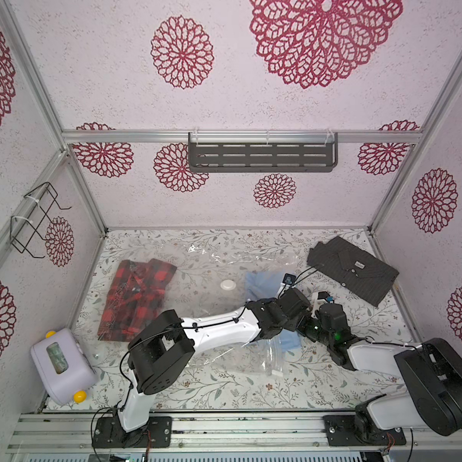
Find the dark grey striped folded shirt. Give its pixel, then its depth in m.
(347, 263), 1.095 m
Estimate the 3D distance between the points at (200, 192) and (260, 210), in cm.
27.2
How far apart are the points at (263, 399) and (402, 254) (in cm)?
76.1
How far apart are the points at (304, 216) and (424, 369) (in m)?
0.861
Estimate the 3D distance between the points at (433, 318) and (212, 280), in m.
0.747
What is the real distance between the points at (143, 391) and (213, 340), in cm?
14.4
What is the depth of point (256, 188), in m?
1.138
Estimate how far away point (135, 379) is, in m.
0.526
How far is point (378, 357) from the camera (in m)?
0.577
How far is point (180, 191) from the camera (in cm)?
113.6
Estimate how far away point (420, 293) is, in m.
0.991
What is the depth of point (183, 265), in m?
1.115
